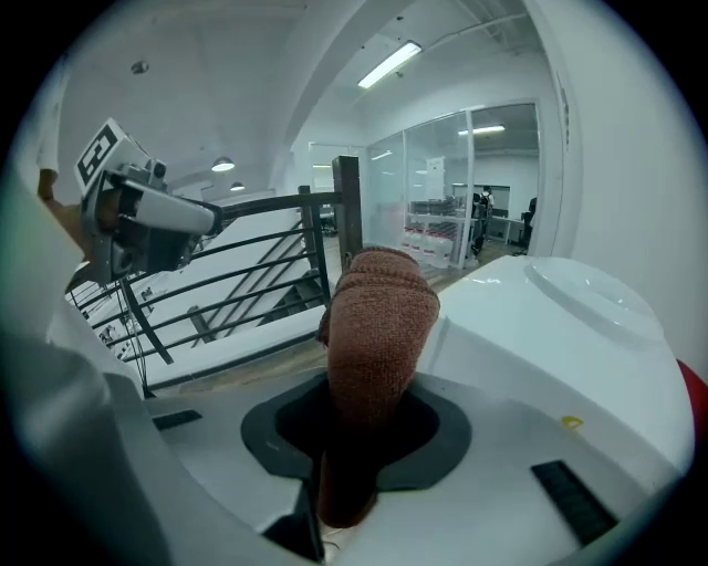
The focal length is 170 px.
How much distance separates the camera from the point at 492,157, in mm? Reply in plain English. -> From the viewpoint of this photo, the point at 492,157 is 2993 millimeters away.
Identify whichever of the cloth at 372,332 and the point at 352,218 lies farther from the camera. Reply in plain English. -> In this photo, of the cloth at 372,332 and the point at 352,218, the more distant one is the point at 352,218.
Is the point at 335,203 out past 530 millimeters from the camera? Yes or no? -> Yes.
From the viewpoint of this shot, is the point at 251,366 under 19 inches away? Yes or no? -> No.
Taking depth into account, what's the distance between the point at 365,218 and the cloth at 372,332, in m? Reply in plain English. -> The 3D distance between the point at 365,218 and the cloth at 372,332 comes to 4.242 meters.
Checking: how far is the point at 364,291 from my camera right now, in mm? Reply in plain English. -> In camera coordinates, the point at 364,291 has a depth of 80 millimeters.
